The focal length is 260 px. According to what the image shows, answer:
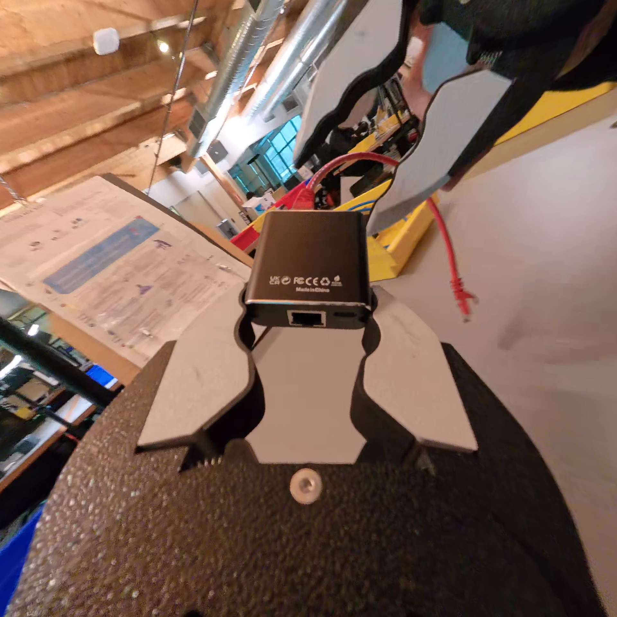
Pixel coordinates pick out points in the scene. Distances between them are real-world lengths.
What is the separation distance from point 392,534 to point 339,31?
211 millimetres

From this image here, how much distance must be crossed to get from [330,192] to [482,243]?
4351 millimetres

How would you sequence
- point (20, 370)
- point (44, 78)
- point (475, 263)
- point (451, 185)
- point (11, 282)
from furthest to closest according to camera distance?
point (44, 78) → point (20, 370) → point (11, 282) → point (475, 263) → point (451, 185)

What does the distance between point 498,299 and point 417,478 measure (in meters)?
0.288

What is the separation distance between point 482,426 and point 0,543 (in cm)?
426.1

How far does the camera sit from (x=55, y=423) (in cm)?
140.3

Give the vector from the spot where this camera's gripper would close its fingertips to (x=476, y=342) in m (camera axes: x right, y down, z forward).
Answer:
(0.162, 0.043, 0.106)

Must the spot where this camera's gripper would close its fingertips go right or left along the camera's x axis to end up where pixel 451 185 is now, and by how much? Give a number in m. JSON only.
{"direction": "right", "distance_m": 0.089}

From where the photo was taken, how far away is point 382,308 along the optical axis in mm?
106

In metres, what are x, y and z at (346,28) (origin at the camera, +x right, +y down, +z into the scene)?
(0.020, -0.149, 0.138)

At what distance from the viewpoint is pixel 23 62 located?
2.301 metres

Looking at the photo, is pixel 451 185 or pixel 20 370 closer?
pixel 451 185

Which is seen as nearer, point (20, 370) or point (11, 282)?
point (11, 282)

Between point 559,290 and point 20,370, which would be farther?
point 20,370

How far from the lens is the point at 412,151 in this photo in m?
0.140

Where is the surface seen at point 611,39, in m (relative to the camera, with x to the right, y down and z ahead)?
(0.162, -0.144, 0.139)

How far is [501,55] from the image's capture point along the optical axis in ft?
0.378

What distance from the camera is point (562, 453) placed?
15.7cm

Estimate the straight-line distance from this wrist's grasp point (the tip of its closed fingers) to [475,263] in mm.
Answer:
294

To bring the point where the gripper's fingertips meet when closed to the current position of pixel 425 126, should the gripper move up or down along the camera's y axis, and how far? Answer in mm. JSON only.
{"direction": "up", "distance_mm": 84}

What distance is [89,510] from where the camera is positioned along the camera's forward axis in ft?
0.160

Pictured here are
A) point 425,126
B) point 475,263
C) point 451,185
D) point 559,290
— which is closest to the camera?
point 425,126

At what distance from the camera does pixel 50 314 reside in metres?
0.426

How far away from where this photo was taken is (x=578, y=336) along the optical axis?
0.654 ft

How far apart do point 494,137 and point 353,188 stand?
133.5 centimetres

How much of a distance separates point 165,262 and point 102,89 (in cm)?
490.7

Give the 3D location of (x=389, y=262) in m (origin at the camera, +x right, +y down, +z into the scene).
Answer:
(0.127, -0.073, 0.405)
